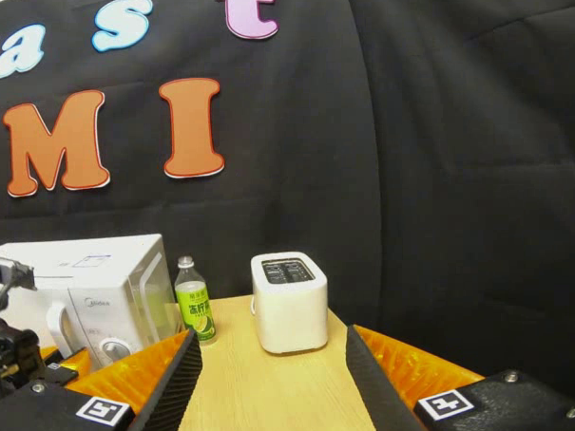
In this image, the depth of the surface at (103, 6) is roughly 62.7cm.
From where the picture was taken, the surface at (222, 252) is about 86.2cm away.
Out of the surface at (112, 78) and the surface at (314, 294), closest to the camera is the surface at (314, 294).
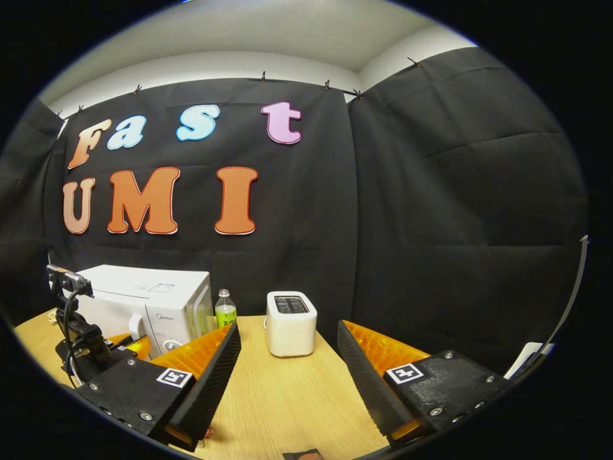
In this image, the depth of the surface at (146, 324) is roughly 27.1cm.
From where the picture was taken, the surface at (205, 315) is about 46.4cm away.
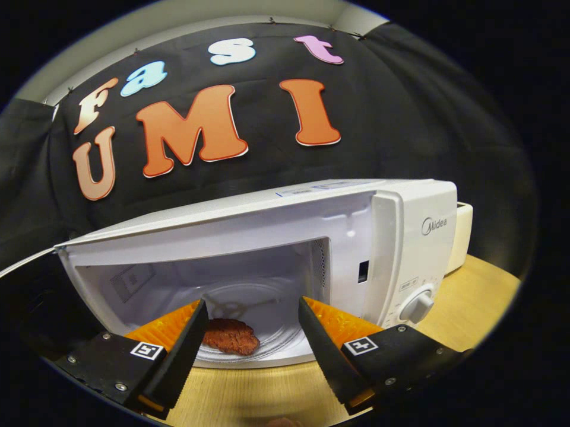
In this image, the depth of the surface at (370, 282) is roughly 15.5cm.
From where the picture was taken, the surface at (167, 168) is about 52.3cm away.
